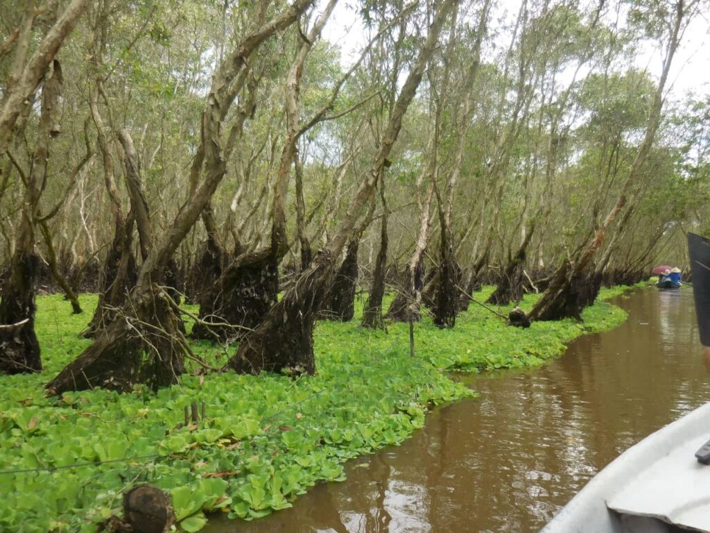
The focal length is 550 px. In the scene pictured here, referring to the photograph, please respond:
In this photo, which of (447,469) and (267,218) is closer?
(447,469)

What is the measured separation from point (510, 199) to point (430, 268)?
50.2 feet

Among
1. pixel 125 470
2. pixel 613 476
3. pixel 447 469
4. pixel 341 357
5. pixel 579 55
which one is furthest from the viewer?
pixel 579 55

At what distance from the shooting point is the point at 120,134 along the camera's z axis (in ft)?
25.0

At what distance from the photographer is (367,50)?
1129 cm

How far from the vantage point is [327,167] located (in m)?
27.9

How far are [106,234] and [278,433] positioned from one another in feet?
61.3

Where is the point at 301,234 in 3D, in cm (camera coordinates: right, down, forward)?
(-105, -62, 1076)

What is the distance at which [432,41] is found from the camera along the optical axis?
27.4 ft

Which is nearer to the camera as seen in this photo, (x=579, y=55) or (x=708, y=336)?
(x=708, y=336)

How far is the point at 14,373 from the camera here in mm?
7125

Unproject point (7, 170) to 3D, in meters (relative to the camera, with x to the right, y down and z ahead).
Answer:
(-6.64, -1.83, 10.41)

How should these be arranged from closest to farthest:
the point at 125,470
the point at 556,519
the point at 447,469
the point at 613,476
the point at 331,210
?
1. the point at 556,519
2. the point at 613,476
3. the point at 125,470
4. the point at 447,469
5. the point at 331,210

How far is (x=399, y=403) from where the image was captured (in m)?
6.86

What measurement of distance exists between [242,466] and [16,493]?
5.24 ft

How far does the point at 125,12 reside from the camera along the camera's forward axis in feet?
37.9

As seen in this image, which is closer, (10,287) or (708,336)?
(708,336)

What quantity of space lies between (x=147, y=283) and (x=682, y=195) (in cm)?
2879

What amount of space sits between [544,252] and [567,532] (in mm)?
50394

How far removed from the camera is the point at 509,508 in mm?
4293

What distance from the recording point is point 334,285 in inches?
562

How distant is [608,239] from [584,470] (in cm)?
2943

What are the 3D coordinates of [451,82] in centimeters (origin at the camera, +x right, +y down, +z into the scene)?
(284, -539, 1603)
